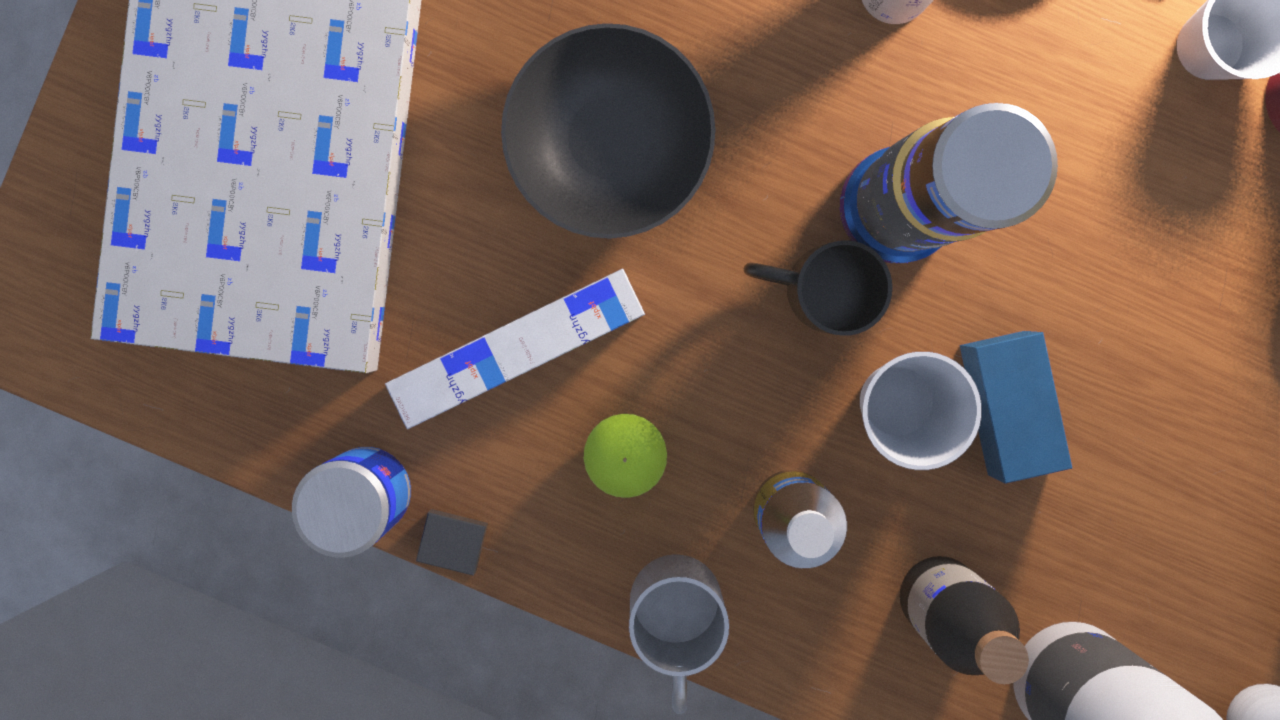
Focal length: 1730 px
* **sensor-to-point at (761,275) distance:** 122 cm.
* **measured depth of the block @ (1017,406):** 123 cm.
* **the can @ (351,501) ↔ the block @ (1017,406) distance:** 47 cm.
